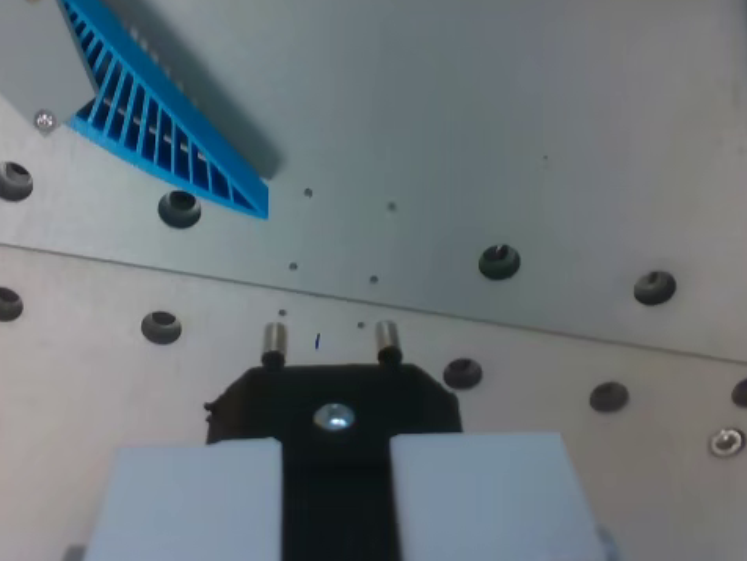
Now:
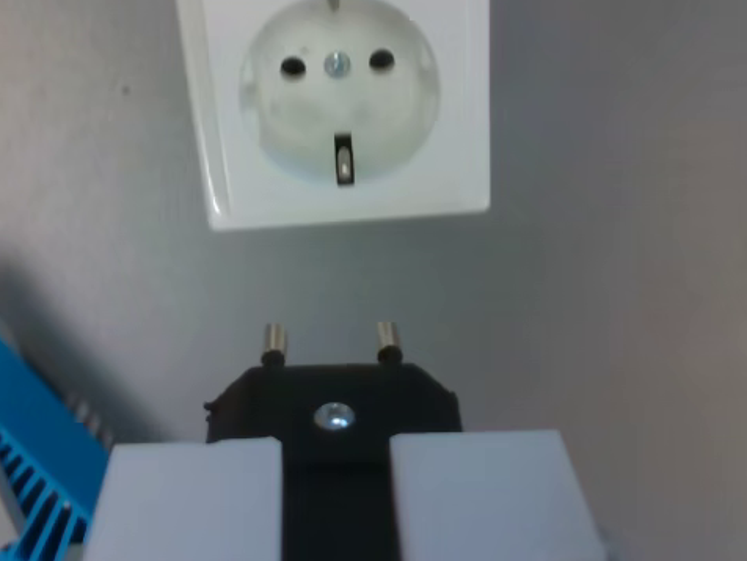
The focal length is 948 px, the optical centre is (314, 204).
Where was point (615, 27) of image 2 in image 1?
out of view
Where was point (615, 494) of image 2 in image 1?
[544, 78]
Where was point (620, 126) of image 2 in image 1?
out of view
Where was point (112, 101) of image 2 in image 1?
out of view
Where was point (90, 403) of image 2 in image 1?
[139, 29]
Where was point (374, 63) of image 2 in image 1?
out of view
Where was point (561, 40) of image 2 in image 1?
out of view
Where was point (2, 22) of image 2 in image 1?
out of view
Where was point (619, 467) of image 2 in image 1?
[543, 53]
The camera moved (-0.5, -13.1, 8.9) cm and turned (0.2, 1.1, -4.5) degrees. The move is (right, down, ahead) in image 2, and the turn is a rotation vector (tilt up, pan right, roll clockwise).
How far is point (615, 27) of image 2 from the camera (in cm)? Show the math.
Match in image 1: out of view, so can't triangulate
Depth ≈ 23.0 cm
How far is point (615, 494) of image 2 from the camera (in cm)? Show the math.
Match in image 1: (544, 78)
Lens distortion: small
Corrected for the turn = (544, 78) rotated by (-0.2, -1.1, 4.5) degrees = (534, 100)
Parallax in y = 100 - 494 = -394 px
Pixels from centre = 100 - 204 = -104 px
Depth = (focal length * move down - pixels from centre * move ahead) / parallax = (948 * (-13.1) - (-104) * 8.9) / (-394) = (-12418.8 - (-925.6)) / (-394) = -11493.2 / (-394) = 29.2 cm
